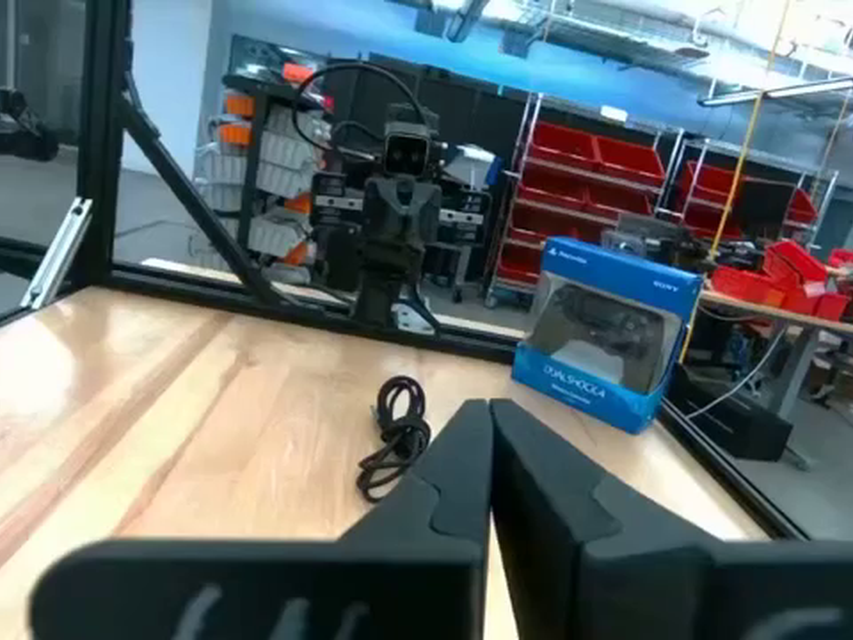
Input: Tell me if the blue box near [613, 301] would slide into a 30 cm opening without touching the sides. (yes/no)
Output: yes
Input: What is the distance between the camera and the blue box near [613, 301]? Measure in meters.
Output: approximately 0.643 m
